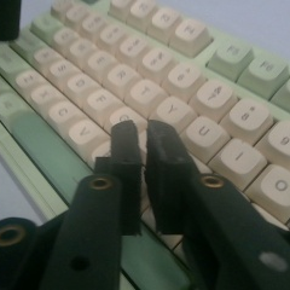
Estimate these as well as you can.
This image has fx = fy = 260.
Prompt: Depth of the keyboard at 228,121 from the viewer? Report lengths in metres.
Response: Roughly 0.123 metres.

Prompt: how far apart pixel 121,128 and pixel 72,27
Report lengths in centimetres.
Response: Approximately 11.7 centimetres.

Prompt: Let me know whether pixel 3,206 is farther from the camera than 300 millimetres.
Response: Nope

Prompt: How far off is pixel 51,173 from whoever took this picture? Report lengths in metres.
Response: I'd estimate 0.121 metres.

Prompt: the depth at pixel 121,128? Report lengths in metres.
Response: About 0.096 metres from the camera.

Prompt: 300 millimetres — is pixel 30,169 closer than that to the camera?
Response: Yep

